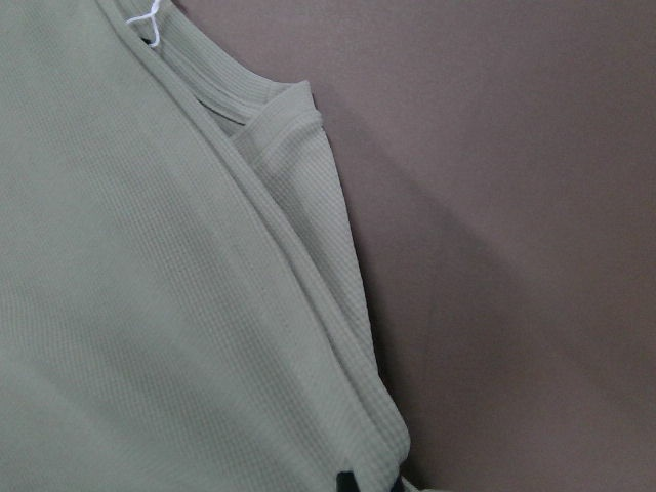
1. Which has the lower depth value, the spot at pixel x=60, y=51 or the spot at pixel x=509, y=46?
spot at pixel x=509, y=46
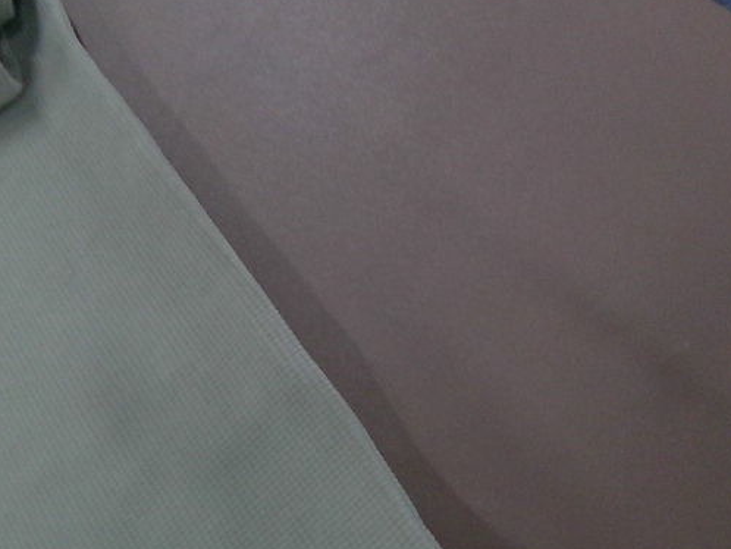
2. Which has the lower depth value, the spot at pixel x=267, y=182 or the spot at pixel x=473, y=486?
spot at pixel x=473, y=486
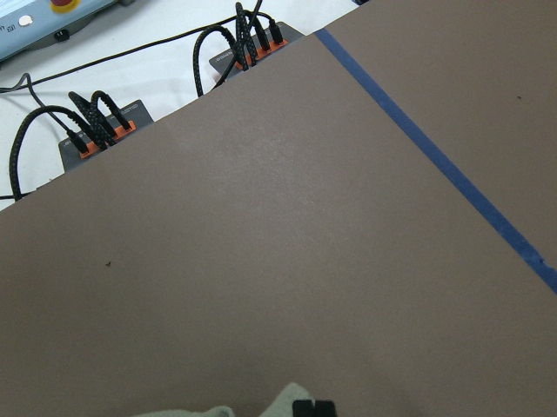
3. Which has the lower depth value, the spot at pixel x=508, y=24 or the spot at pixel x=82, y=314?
spot at pixel x=82, y=314
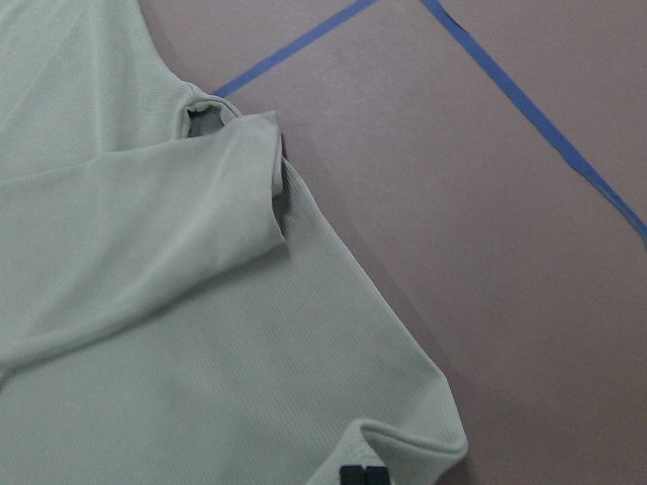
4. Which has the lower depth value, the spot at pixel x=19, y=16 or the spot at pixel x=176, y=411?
spot at pixel x=176, y=411
